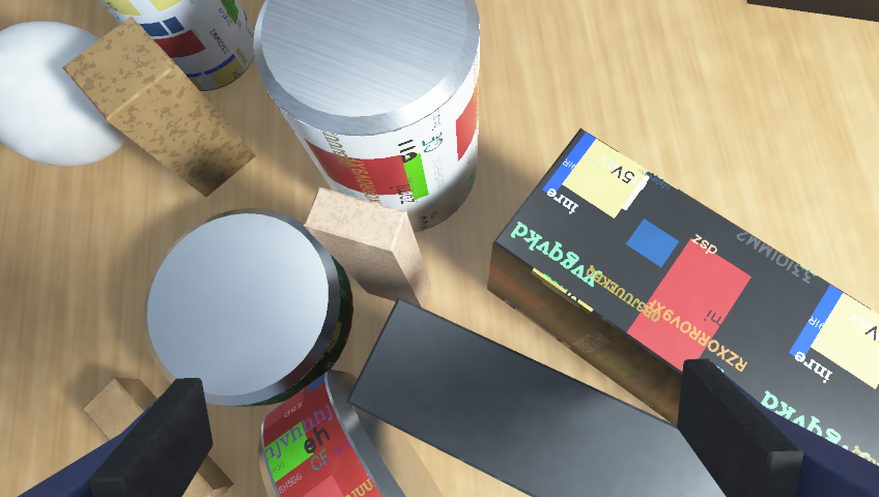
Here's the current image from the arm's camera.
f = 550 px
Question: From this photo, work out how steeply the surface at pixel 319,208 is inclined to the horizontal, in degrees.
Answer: 0

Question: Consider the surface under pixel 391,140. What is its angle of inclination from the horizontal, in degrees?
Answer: 90

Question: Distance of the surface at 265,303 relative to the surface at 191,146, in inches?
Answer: 3.2

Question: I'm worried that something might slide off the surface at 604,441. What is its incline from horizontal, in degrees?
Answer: 0

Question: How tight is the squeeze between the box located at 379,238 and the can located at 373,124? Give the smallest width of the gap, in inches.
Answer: 0.7

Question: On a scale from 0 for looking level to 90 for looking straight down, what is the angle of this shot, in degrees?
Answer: 74

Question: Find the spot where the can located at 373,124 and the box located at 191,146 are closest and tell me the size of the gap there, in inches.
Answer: 1.6

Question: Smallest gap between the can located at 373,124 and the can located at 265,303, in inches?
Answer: 0.8

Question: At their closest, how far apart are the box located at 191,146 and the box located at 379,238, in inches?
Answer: 3.5

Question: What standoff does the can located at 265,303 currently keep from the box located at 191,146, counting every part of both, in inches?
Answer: 1.1

